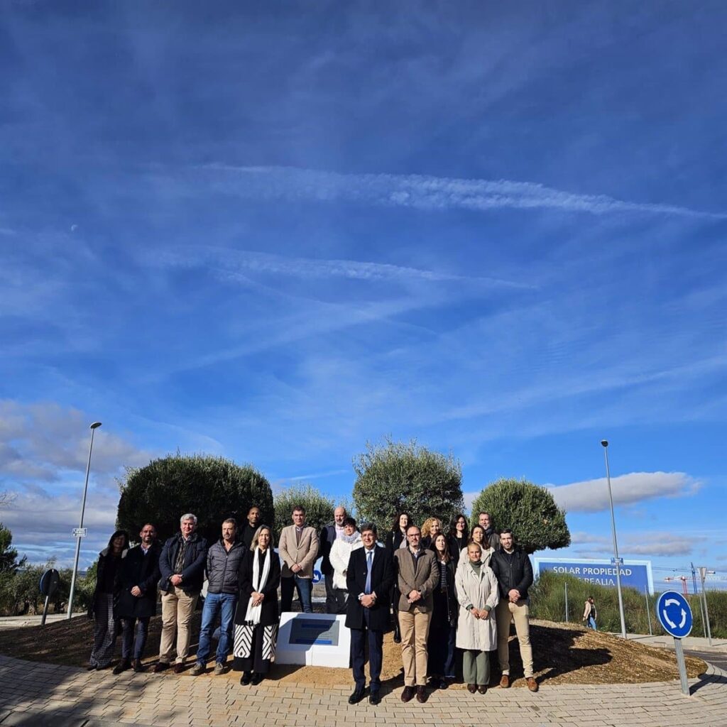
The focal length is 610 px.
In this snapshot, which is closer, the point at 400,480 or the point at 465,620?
the point at 465,620

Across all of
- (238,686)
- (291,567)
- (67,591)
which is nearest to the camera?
(238,686)

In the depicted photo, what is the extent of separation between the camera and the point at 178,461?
15.8 m

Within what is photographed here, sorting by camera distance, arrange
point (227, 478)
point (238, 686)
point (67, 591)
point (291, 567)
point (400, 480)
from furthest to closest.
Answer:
point (67, 591) → point (400, 480) → point (227, 478) → point (291, 567) → point (238, 686)

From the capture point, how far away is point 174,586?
28.6 ft

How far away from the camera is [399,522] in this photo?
33.0 ft

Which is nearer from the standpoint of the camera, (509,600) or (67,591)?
(509,600)

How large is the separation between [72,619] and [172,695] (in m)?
6.42

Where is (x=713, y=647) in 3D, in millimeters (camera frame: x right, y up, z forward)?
(13080, -10615, 22922)

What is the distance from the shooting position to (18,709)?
23.2 feet

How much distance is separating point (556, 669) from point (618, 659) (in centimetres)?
163

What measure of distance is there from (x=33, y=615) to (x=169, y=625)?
1780 centimetres

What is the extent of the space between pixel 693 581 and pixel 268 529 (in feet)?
79.6

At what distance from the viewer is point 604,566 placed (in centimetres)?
3372

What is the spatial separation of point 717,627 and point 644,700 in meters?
24.9

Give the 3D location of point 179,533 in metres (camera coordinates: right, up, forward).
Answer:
(-2.72, -2.52, 9.09)

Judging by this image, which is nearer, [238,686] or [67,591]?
[238,686]

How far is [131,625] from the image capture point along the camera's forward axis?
8859 mm

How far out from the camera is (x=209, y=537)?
15281 millimetres

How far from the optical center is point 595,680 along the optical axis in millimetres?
8938

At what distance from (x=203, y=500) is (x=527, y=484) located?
434 inches

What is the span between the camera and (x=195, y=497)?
15.0 m

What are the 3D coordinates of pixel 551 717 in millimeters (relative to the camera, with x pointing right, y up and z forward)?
(2231, -4204, 7293)
